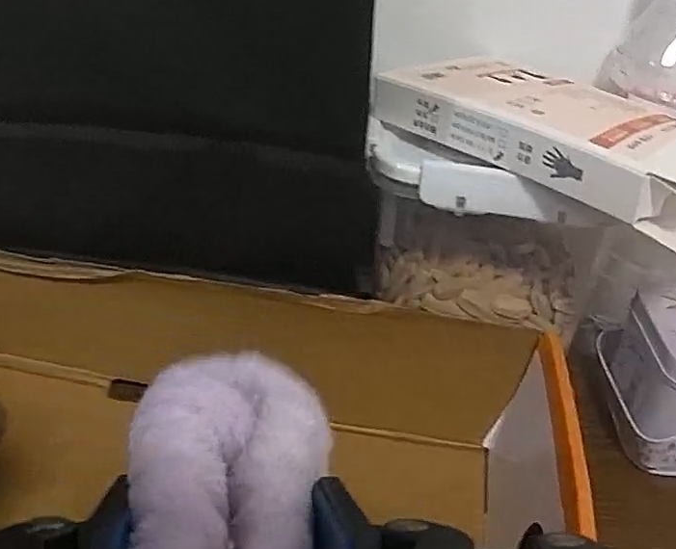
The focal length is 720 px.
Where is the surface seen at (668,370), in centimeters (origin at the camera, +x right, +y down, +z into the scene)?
(14.8, 4.0, 29.3)

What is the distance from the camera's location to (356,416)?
315 mm

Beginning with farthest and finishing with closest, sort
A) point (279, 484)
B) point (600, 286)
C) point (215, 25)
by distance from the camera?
point (600, 286), point (215, 25), point (279, 484)

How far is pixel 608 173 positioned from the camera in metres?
0.243

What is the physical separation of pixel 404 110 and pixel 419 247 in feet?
0.197

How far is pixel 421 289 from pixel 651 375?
115 millimetres

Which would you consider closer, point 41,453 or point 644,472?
point 41,453

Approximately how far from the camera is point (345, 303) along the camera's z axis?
0.288m

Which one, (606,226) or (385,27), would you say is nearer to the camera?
(606,226)

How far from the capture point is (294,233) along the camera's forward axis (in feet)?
0.954

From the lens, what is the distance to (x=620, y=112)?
285mm

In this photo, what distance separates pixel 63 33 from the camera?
0.261 meters

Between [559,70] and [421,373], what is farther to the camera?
[559,70]

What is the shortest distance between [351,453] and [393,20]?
21.7 centimetres

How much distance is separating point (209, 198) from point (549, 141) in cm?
13.6

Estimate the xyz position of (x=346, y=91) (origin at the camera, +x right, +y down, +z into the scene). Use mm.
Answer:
(4, -67, 258)

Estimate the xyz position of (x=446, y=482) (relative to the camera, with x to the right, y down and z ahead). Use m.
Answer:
(0.048, 0.088, 0.297)

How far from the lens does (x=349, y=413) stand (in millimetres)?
314

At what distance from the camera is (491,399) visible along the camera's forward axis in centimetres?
30.0

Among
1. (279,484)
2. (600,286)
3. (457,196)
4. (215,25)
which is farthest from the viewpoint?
(600,286)

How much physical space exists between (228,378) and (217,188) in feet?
0.508

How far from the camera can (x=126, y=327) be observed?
309mm

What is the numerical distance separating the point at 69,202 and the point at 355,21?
146 mm
